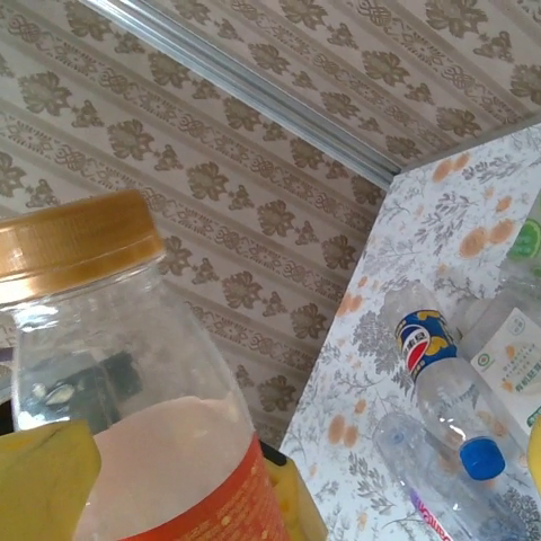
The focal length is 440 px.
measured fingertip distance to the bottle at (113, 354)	53 mm
